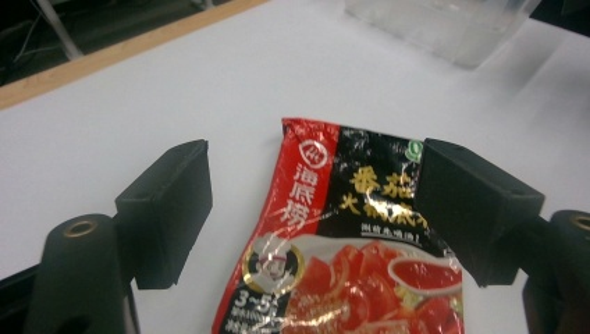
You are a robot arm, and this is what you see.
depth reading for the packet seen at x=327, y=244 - 8.0 inches
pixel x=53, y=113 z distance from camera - 11.9 inches
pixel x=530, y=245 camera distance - 2.7 inches
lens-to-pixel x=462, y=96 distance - 13.4 inches
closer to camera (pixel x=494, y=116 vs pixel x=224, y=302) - pixel x=224, y=302
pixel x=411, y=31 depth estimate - 15.4 inches
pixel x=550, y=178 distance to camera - 10.7 inches
